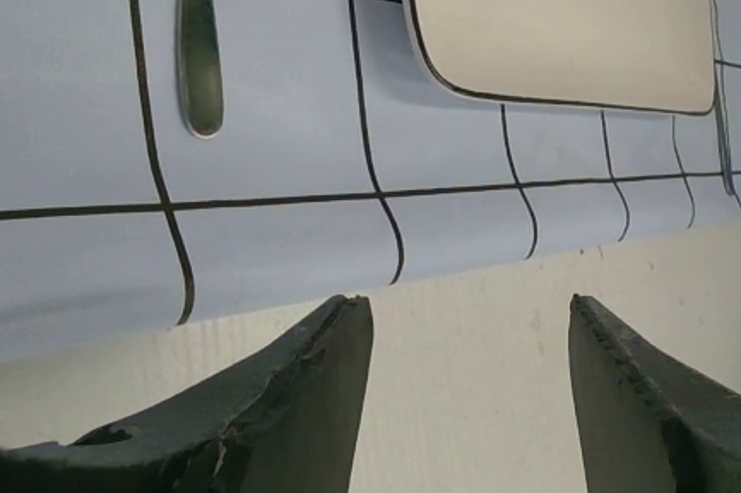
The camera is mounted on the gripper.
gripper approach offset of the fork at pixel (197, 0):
11.4 cm
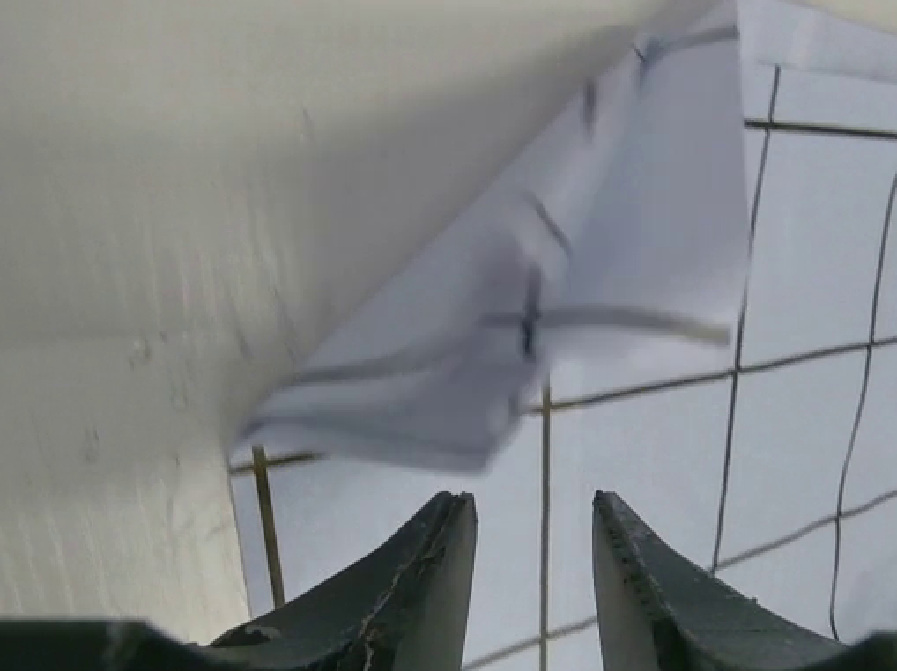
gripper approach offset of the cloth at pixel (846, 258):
14.1 cm
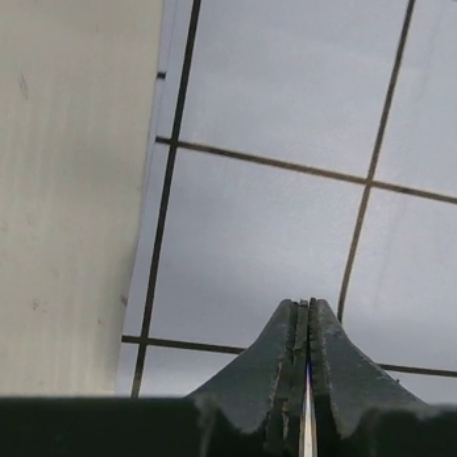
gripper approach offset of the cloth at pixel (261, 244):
6.2 cm
